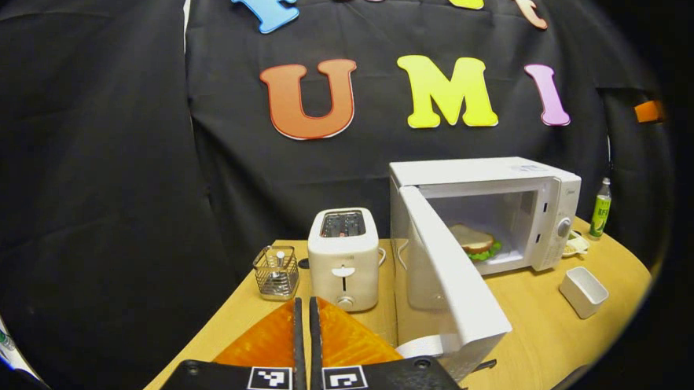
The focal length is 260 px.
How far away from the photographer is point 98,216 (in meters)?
0.395

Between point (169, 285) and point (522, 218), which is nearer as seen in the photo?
point (522, 218)

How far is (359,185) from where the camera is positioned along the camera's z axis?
30.79 inches

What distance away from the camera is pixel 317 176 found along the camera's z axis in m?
0.766

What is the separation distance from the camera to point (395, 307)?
41.7 cm

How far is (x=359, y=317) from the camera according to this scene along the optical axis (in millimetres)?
399

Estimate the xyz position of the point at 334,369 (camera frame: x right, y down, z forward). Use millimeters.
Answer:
(-1, 68, 67)

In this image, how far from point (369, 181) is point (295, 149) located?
25.7cm

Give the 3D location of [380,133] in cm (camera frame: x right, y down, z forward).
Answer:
(10.7, -21.7, 76.0)

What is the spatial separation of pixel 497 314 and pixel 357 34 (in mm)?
895

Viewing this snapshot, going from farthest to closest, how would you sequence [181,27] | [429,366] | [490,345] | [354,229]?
[181,27], [354,229], [490,345], [429,366]

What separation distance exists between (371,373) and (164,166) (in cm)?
75.6

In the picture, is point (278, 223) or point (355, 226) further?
point (278, 223)

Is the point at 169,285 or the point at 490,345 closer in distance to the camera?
the point at 490,345

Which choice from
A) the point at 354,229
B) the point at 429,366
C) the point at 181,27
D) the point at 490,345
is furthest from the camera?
the point at 181,27

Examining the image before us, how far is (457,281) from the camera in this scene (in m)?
0.139

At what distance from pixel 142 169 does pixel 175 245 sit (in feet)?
0.913

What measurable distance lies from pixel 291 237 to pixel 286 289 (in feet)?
1.231

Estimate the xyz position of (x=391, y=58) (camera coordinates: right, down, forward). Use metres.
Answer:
(0.163, -0.506, 0.711)

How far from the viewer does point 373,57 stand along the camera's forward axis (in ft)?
2.323

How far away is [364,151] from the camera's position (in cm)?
76.6

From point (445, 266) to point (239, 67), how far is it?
847mm

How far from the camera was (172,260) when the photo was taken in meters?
0.596
